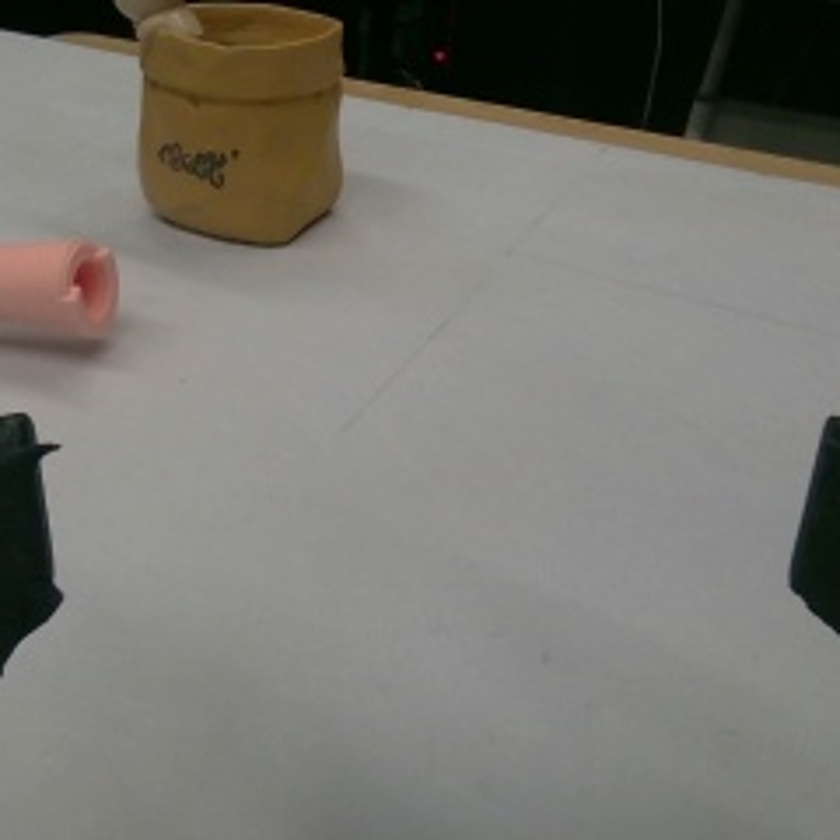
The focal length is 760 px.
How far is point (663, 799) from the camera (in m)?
0.14
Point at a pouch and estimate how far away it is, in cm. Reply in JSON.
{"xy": [239, 120], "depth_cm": 27.7}
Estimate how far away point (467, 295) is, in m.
0.28
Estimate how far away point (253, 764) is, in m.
0.14
